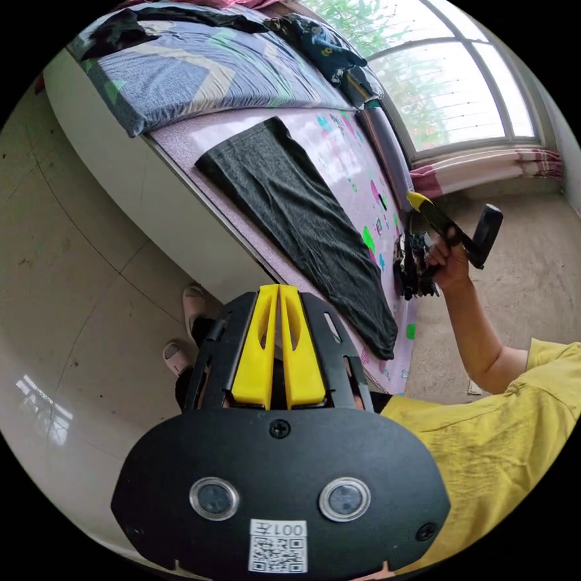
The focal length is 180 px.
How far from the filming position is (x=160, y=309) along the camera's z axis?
79.0 cm

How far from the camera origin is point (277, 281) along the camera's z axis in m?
0.395

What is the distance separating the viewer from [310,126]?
0.554m

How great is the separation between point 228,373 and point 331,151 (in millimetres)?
869

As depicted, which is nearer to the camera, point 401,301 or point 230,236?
point 230,236

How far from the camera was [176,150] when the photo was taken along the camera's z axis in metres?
0.230

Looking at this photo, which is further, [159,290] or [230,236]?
[159,290]

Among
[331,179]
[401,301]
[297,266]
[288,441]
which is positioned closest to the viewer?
[288,441]

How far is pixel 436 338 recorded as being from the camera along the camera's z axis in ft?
3.343

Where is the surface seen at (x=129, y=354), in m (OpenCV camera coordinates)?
(-0.789, 0.312, 0.658)

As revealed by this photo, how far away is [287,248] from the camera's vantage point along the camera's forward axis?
408 millimetres

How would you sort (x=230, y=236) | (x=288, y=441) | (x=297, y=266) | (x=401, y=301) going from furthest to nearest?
(x=401, y=301) > (x=297, y=266) > (x=230, y=236) > (x=288, y=441)

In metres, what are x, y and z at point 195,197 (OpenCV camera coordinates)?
(-0.168, -0.166, 0.276)

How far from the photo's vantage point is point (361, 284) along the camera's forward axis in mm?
658

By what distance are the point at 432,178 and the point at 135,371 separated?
2.800m

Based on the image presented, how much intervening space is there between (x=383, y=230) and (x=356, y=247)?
0.537 meters

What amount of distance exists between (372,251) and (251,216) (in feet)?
2.172

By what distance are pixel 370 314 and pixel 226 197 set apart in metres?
0.660

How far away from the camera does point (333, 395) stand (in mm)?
62

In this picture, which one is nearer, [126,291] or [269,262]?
[269,262]

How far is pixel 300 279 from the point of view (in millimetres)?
441

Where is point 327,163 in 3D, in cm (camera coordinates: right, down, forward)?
(14.5, -48.5, 60.1)

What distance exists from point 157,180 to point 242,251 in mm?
230
